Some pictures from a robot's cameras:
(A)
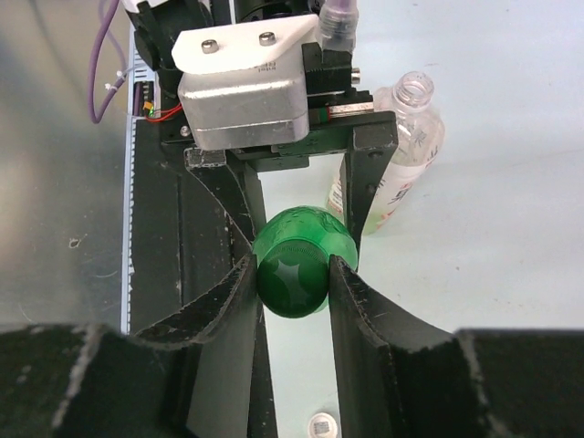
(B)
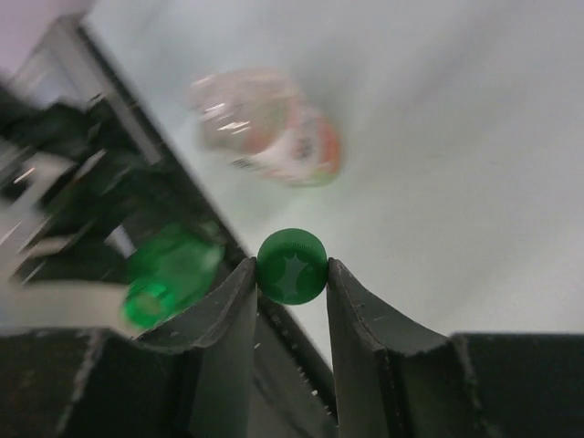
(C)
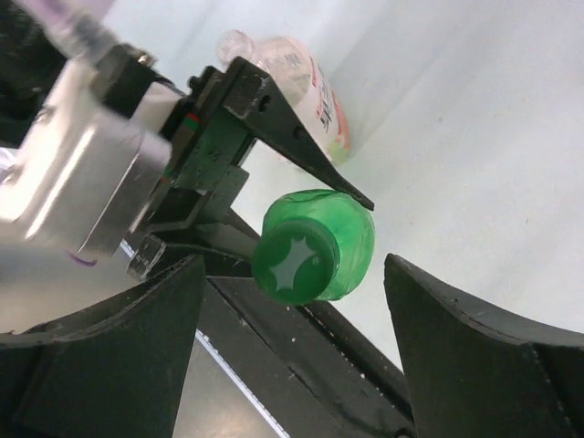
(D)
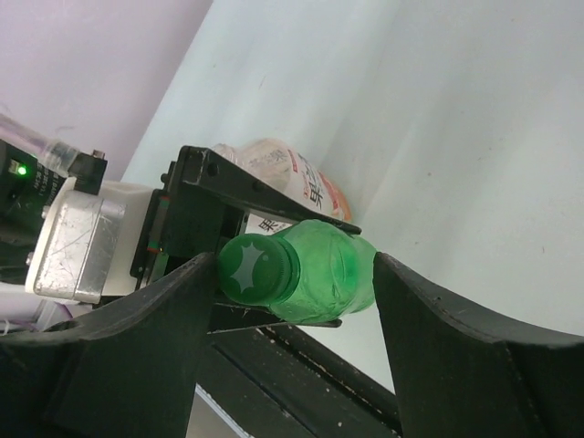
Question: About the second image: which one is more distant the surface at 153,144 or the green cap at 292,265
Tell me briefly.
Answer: The surface at 153,144, by depth.

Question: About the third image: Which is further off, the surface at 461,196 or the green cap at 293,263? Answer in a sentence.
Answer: That's the surface at 461,196.

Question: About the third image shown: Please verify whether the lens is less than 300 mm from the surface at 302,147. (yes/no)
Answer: Yes

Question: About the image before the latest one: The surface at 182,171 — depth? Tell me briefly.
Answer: Roughly 156 mm.

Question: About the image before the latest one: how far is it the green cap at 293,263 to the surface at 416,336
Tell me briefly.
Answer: ~45 mm

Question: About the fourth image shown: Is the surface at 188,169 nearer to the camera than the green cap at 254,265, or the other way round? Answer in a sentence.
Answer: The green cap at 254,265 is in front.

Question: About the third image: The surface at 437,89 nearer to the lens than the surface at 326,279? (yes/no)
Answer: No

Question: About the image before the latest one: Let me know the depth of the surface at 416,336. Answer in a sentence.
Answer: It's about 109 mm away.

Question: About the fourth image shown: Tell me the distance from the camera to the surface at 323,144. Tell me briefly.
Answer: Somewhere near 524 mm.

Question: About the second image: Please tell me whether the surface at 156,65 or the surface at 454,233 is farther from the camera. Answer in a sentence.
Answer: The surface at 156,65 is the more distant one.

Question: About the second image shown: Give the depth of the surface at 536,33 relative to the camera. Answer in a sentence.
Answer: The camera is 365 mm from the surface at 536,33.

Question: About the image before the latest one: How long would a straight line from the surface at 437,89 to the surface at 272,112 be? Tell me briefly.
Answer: Around 330 mm.

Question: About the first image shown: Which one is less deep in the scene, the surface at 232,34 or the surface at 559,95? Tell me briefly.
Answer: Looks like the surface at 232,34.

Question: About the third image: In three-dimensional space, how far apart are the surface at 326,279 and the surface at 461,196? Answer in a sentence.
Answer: It comes to 323 mm.

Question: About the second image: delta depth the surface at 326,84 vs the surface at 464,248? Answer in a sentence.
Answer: The surface at 326,84 sits 66 mm further back.

